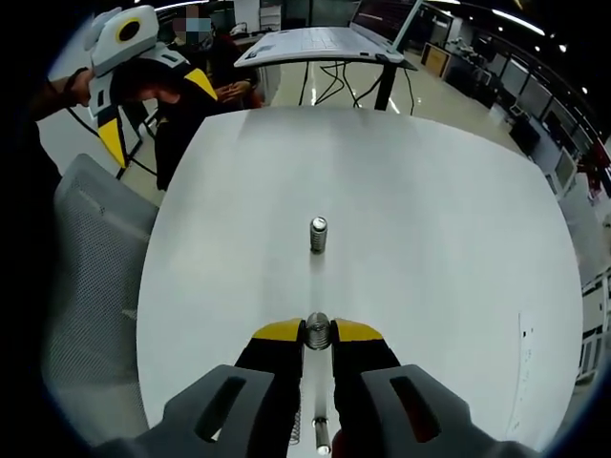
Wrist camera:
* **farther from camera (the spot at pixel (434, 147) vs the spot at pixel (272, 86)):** The spot at pixel (272, 86).
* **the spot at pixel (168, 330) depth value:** 17.3 cm.
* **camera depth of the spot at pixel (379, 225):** 23.9 cm.
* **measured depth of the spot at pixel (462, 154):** 32.5 cm.
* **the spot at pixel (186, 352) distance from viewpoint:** 16.4 cm.
